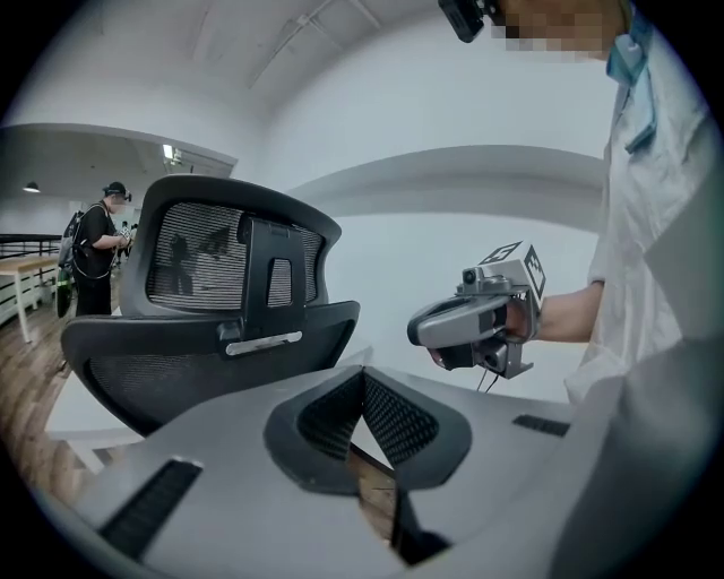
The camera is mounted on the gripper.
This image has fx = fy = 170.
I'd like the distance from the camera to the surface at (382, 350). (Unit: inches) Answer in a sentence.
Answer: In this image, the depth of the surface at (382, 350) is roughly 21.1 in.
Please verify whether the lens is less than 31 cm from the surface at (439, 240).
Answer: No.
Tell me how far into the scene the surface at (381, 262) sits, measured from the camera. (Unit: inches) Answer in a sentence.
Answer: The surface at (381, 262) has a depth from the camera of 21.1 in.
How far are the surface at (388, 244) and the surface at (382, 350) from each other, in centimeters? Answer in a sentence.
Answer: The segment joining the surface at (388, 244) and the surface at (382, 350) has a length of 33.9 cm.
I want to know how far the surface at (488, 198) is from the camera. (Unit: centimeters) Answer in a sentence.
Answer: From the viewpoint of this photo, the surface at (488, 198) is 35.6 cm away.
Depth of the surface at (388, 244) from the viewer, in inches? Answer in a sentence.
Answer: Relative to the camera, the surface at (388, 244) sits at a depth of 20.6 in.
